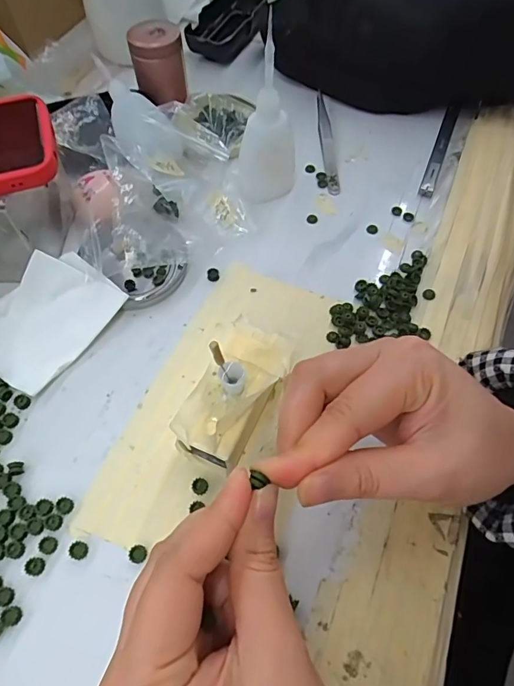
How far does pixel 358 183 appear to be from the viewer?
0.38 metres

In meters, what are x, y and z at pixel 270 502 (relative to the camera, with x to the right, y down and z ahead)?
(0.005, 0.061, 0.172)

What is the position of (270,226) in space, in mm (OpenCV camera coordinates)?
(11, -90, 350)

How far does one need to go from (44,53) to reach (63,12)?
1.74 inches

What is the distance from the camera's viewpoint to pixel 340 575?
233mm

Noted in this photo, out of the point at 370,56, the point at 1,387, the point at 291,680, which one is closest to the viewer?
the point at 291,680

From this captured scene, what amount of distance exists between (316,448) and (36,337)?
20.8 centimetres

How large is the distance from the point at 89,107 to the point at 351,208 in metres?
0.23

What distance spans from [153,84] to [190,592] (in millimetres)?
405

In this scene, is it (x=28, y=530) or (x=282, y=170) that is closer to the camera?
(x=28, y=530)

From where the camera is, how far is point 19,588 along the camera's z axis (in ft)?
0.76

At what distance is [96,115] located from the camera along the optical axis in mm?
372

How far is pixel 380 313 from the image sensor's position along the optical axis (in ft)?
1.01

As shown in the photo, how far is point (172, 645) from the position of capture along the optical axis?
136 mm

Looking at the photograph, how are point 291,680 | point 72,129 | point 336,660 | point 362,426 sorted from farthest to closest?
point 72,129, point 336,660, point 362,426, point 291,680

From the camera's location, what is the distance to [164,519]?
24.7 centimetres

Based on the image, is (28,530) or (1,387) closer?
(28,530)

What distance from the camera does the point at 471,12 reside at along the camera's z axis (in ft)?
1.16

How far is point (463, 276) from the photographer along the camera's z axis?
32.5cm

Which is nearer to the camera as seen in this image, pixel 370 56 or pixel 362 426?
pixel 362 426

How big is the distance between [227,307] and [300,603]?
185mm

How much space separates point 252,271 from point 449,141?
0.22 m

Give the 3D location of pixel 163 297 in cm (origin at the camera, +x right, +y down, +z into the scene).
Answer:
(-6.7, -3.2, 32.2)
